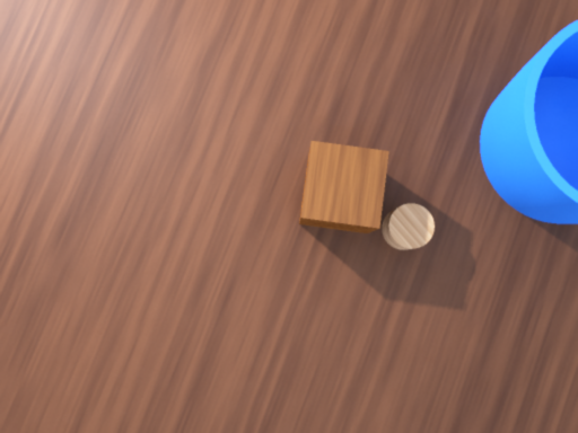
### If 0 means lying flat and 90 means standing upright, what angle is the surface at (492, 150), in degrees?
85

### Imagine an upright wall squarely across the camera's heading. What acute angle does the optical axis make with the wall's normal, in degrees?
84

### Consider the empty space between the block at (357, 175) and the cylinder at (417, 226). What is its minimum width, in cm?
0.8

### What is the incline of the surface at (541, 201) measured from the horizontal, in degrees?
86

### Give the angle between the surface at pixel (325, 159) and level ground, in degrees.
0

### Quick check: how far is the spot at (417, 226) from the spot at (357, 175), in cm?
5.0

